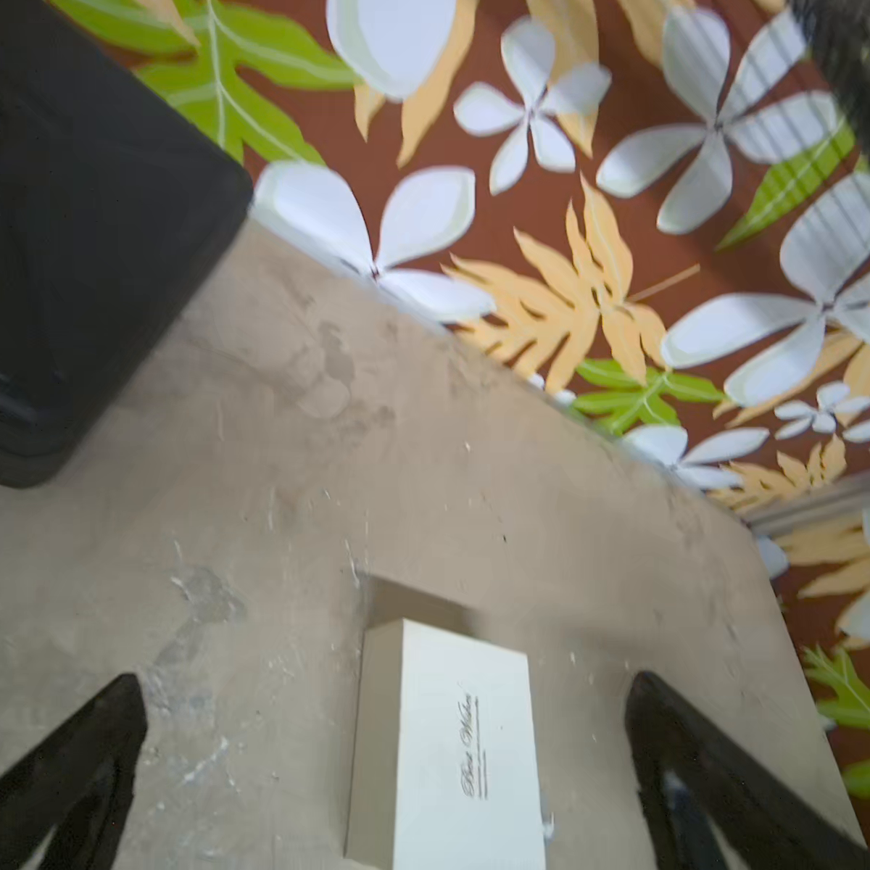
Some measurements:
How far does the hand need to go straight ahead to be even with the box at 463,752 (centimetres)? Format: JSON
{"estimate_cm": 7.9}
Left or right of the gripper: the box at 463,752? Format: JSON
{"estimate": "right"}
